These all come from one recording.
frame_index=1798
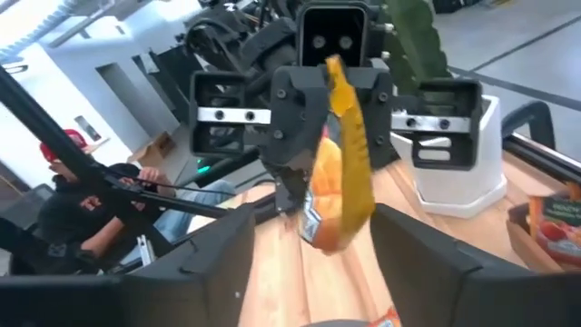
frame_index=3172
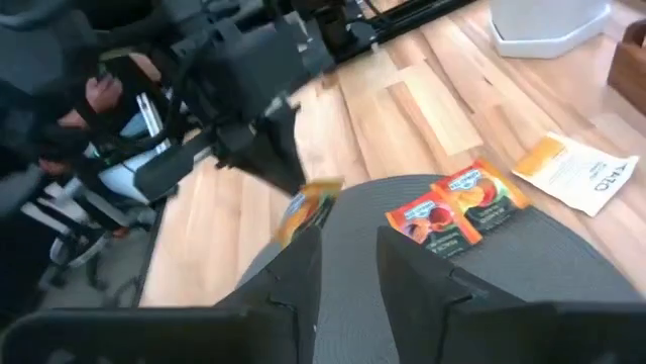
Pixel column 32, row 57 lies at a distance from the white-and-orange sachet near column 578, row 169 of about 40.9 centimetres.
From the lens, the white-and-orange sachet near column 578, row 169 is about 29.9 centimetres away.
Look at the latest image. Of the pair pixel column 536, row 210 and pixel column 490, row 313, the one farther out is pixel column 536, row 210.
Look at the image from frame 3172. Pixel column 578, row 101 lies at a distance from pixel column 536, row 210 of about 15.1 centimetres.
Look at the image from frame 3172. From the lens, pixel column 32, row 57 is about 16.1 centimetres away.
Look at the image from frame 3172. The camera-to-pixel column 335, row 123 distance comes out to 49.6 centimetres.
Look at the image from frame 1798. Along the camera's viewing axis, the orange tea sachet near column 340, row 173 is 9.0 centimetres out.
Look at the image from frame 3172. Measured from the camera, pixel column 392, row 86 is 49.7 centimetres away.
